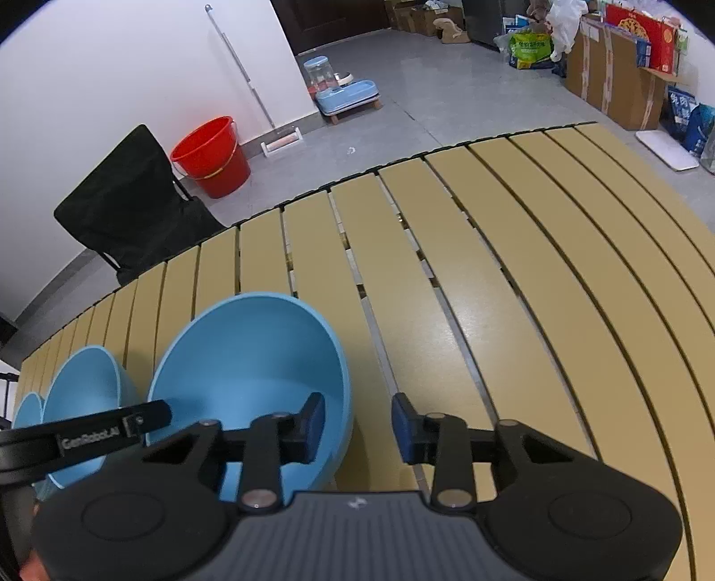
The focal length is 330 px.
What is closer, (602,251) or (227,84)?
(602,251)

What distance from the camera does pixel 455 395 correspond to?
0.717 ft

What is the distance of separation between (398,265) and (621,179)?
295mm

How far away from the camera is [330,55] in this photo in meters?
2.31

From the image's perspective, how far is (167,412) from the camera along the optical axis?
20.0cm

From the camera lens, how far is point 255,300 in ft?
0.69

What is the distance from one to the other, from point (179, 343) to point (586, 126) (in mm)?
547

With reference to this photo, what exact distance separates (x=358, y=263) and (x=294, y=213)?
0.12 metres

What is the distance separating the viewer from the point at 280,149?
4.679 feet

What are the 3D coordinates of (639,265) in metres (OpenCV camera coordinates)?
(0.255, -0.053, 0.218)

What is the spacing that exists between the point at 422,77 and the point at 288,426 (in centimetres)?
215.0

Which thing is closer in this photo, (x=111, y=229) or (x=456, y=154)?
(x=456, y=154)

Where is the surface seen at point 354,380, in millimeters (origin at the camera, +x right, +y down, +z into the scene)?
(-3, 41, 244)

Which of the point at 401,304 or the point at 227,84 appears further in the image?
the point at 227,84

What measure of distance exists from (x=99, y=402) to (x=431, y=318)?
356mm

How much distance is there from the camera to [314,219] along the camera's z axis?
0.34 meters

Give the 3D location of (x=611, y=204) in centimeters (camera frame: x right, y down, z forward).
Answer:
(26.4, -12.5, 25.5)

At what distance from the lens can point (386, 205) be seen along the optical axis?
0.33m

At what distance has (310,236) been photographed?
1.085 feet

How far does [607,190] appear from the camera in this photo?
0.27 meters

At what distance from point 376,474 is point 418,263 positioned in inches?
6.85

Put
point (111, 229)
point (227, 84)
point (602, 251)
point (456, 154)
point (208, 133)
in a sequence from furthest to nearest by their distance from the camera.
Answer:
point (208, 133) → point (227, 84) → point (111, 229) → point (456, 154) → point (602, 251)

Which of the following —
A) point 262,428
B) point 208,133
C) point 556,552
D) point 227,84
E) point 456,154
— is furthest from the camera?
point 208,133
